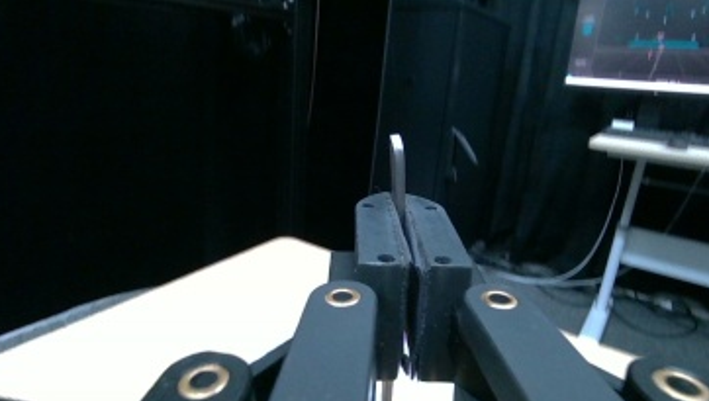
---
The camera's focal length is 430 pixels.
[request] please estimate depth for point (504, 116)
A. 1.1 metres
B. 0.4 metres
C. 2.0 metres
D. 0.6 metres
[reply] C
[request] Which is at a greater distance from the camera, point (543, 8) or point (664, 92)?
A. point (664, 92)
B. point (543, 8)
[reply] B
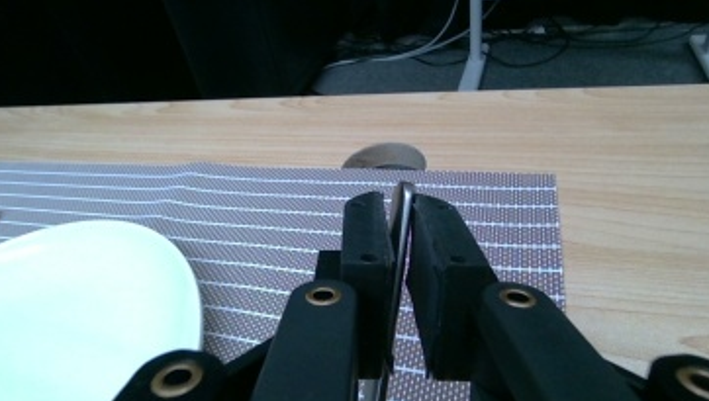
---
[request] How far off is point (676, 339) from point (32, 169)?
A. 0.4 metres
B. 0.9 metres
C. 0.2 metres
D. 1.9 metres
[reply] A
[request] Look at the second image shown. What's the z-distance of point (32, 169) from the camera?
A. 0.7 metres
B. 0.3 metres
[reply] B
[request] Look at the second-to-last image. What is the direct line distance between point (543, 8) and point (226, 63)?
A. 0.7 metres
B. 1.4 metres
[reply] B
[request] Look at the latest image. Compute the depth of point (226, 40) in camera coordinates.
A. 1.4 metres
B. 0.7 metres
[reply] A
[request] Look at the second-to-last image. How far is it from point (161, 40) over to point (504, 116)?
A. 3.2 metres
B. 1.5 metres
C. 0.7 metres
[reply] B
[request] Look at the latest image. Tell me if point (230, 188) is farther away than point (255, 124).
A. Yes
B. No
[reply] B
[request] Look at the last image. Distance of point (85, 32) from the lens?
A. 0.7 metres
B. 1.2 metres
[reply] B
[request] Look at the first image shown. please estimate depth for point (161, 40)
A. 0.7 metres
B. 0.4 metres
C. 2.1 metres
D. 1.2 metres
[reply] D
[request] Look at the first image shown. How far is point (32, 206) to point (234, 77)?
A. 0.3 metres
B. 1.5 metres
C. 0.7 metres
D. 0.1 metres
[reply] C
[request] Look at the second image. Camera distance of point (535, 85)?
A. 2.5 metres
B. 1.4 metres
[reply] B
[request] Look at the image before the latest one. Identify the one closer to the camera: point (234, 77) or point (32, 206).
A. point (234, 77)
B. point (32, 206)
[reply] B
